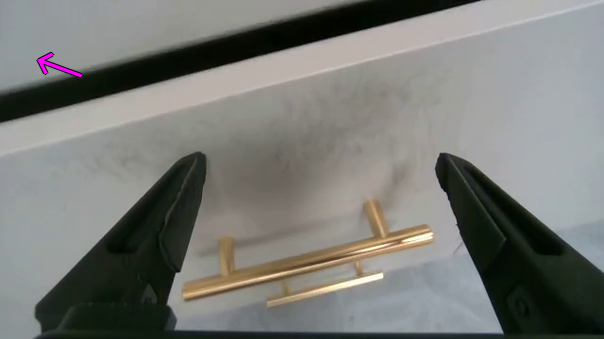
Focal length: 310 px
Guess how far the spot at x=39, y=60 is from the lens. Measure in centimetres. 13.2 centimeters.
